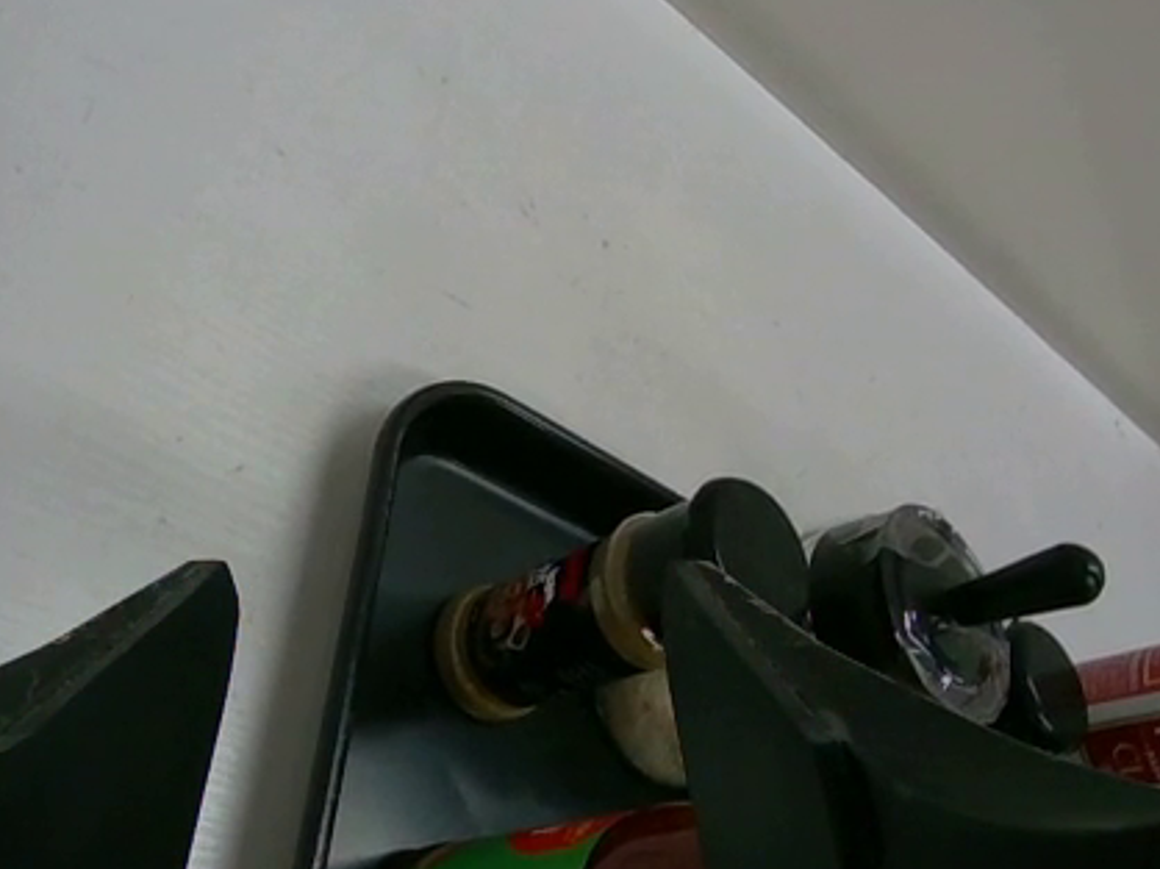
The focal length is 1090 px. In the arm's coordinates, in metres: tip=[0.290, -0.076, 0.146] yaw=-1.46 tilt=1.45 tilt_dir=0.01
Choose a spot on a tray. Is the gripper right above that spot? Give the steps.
Tray: at (484, 490)
Going straight down, the gripper lands at: (71, 778)
Gap right in the image: about 0.114 m
Gap up in the image: about 0.110 m
Image right, in the arm's axes = (cos(yaw), sin(yaw)) = (cos(-1.46), sin(-1.46)) = (0.111, -0.994)
Image up, in the arm's axes = (-sin(yaw), cos(yaw)) = (0.994, 0.111)
Move = gap right * image right + gap up * image up = 0.114 * (0.111, -0.994) + 0.110 * (0.994, 0.111) = (0.122, -0.101) m
Target = tip + move = (0.290, -0.076) + (0.122, -0.101) = (0.412, -0.177) m
Distance to move = sqrt(0.122^2 + (-0.101)^2) = 0.158 m
Lined up (within 0.02 m)? 0.158 >= 0.02, so no
